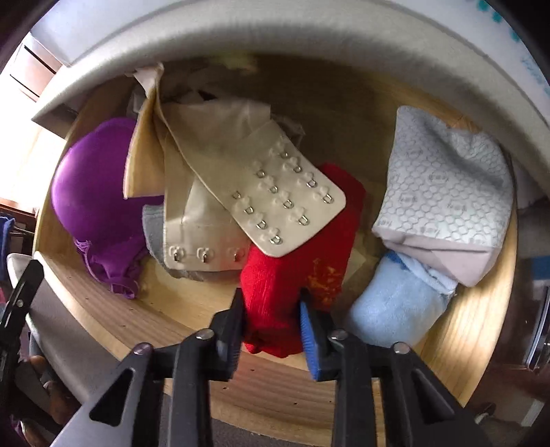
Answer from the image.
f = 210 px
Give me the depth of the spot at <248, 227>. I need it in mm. 105 millimeters
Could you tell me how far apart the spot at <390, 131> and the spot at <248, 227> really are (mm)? 144 millimeters
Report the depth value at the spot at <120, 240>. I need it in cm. 14.2 centimeters
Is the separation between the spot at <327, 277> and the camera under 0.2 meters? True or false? true
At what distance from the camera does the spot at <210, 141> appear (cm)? 10.3 centimeters
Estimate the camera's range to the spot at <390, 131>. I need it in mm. 140 millimeters
